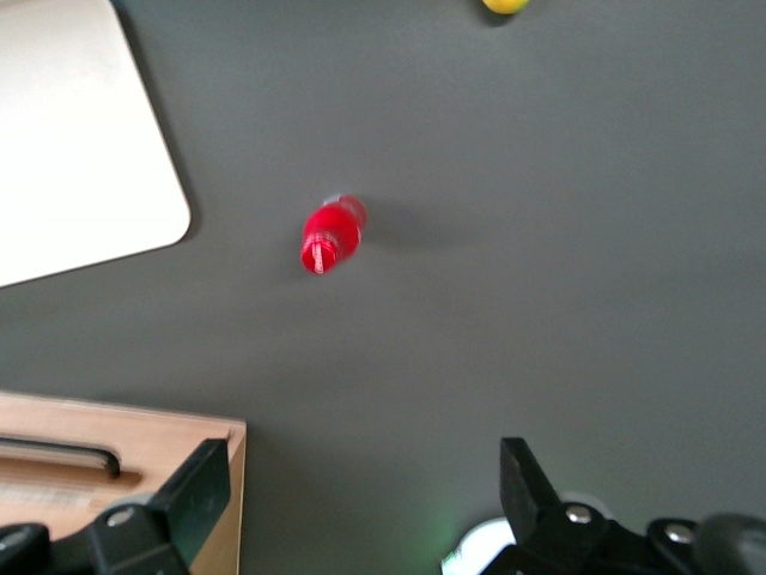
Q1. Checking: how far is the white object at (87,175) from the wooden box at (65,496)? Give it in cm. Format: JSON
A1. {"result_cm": 32.3}

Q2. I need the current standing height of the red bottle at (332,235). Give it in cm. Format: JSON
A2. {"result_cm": 18.6}

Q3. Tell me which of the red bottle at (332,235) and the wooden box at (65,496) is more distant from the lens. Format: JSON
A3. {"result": "wooden box"}

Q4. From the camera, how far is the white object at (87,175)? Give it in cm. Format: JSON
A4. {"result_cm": 48.5}

